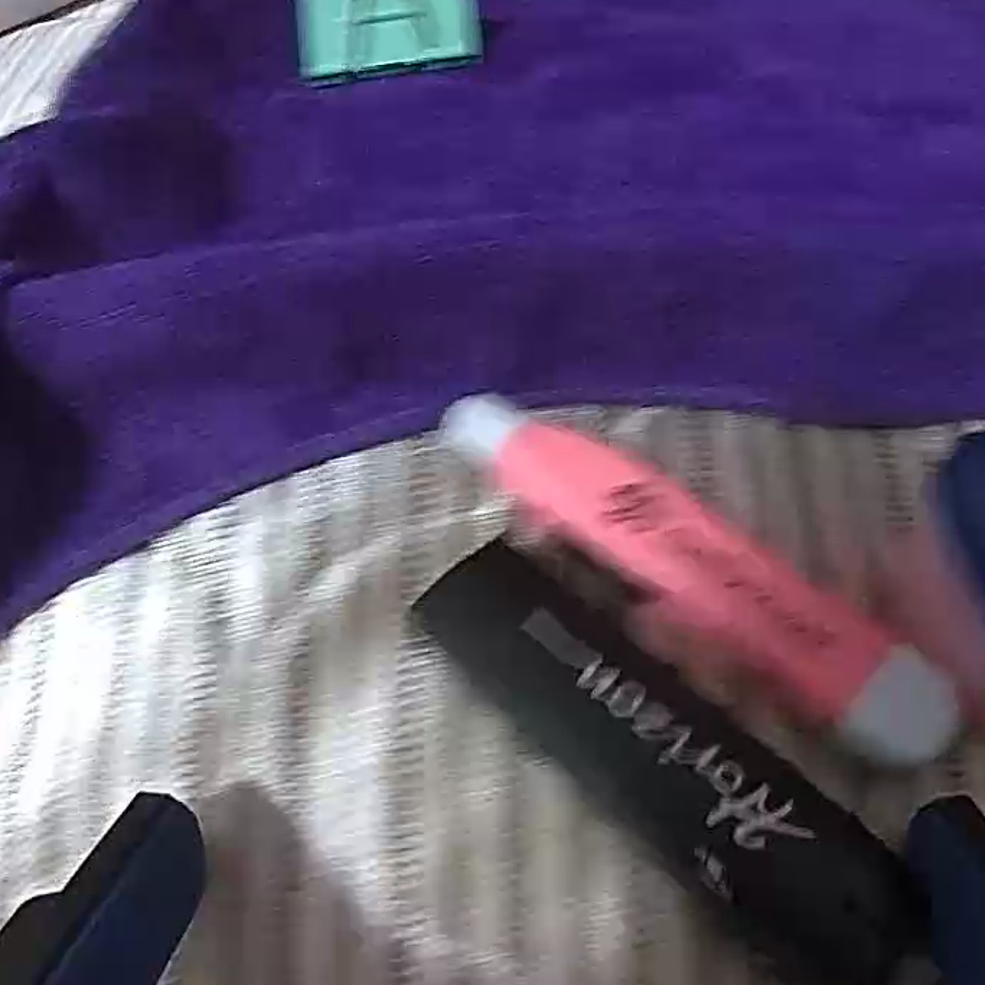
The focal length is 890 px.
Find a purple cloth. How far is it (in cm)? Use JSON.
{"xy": [750, 152], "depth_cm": 17.9}
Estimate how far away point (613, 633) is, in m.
0.12
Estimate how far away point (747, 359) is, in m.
0.14
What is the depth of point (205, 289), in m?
0.12
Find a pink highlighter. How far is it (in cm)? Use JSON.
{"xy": [815, 646], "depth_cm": 11.6}
